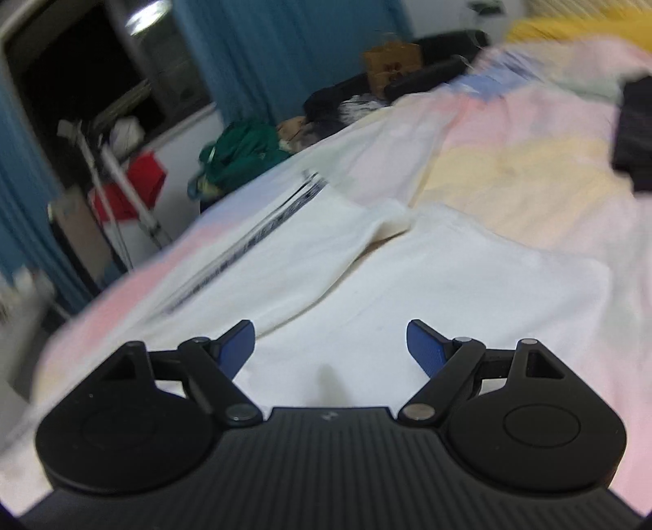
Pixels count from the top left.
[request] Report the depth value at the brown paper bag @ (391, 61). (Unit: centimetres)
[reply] 134 centimetres.
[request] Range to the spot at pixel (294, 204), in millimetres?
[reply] 500 millimetres.
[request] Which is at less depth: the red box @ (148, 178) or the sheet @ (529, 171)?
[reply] The sheet.
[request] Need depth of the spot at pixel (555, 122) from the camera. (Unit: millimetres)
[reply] 421 millimetres.
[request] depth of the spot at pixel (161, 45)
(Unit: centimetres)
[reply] 134 centimetres.
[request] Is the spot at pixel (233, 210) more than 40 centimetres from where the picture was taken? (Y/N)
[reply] Y.
